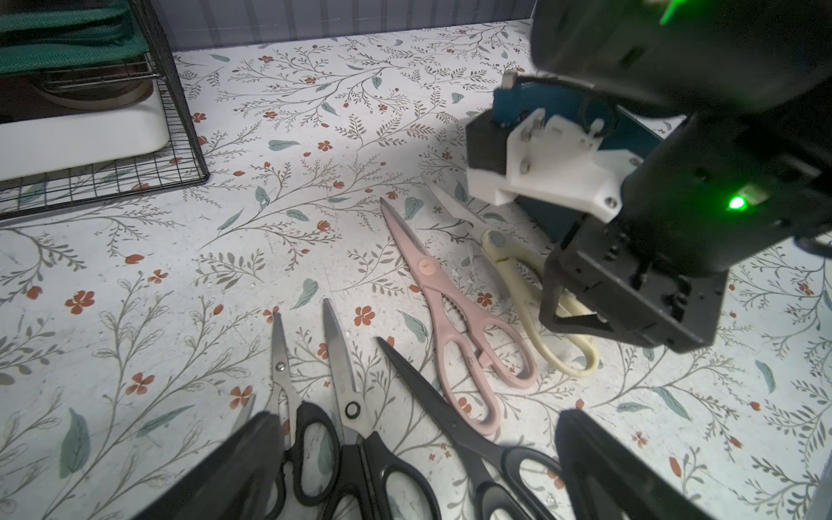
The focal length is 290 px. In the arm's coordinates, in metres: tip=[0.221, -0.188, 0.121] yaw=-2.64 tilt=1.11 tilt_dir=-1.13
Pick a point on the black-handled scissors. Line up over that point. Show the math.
Black-handled scissors: pixel (475, 448)
Spot straight below the gripper: (394, 454)
Offset right in the picture ≈ 0.052 m
Offset up in the picture ≈ 0.003 m
Picture right, in the arm's axes = (cos(yaw), sin(yaw)) = (cos(-2.64), sin(-2.64)) = (-0.877, -0.481)
Picture up, in the arm's axes = (-sin(yaw), cos(yaw)) = (0.481, -0.877)
Move = offset right × picture right + offset up × picture up = 0.052 × (-0.877, -0.481) + 0.003 × (0.481, -0.877) = (-0.044, -0.028) m
Goal = tip + move = (0.221, -0.188) + (-0.044, -0.028) = (0.177, -0.216) m
Distance to move = √((-0.044)² + (-0.028)²) = 0.052 m
Already lined up (within 0.02 m)? 0.052 ≥ 0.02, so no
